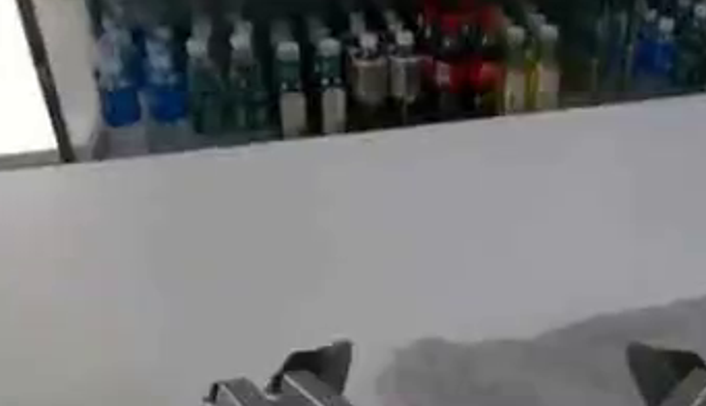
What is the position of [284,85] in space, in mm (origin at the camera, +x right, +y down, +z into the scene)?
(-116, -209, 1244)

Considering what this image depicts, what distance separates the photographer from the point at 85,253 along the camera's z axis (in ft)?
1.248

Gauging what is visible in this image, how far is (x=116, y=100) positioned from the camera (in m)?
1.211

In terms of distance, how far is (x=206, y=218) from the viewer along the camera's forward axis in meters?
0.403

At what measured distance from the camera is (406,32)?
1.258 m

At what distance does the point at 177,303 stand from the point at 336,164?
0.484 ft

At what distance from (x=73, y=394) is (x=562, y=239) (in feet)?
0.813

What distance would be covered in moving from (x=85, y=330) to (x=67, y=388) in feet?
0.115

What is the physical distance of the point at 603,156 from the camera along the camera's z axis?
0.446 meters

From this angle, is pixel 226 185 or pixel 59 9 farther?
pixel 59 9

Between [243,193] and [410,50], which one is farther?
[410,50]

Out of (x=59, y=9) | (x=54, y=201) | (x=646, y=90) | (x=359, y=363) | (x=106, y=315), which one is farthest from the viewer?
(x=646, y=90)

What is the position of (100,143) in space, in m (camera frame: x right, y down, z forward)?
(-0.429, -0.103, 1.251)

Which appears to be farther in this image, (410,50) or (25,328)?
(410,50)

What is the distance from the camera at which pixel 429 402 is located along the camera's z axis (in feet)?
0.930

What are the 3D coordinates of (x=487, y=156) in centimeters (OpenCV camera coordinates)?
(9.1, -3.1, 45.1)

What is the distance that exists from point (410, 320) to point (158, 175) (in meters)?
0.202

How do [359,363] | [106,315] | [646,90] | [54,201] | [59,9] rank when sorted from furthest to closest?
[646,90], [59,9], [54,201], [106,315], [359,363]

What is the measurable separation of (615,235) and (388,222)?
13.0 cm

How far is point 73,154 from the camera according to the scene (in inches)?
45.94

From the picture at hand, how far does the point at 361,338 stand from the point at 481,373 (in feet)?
0.189

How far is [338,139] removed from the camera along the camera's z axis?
0.474 meters

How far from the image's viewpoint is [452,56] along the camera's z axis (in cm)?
126.1
